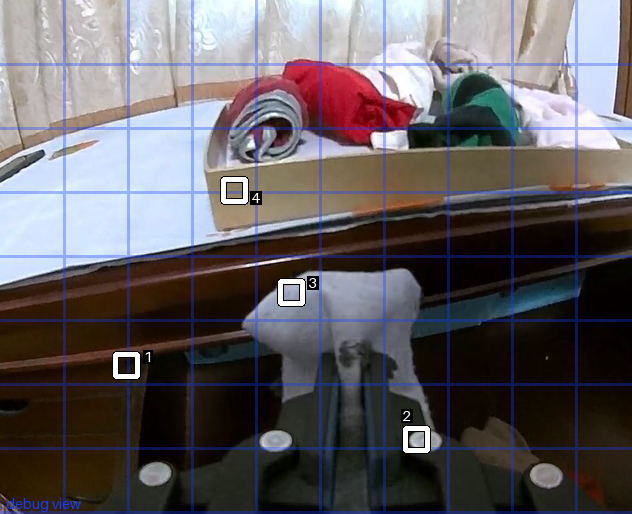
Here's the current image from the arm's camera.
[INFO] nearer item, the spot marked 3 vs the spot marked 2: spot marked 2
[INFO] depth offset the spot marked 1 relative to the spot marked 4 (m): 0.032
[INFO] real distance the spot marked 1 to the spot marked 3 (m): 0.143
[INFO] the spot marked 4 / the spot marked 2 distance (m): 0.134
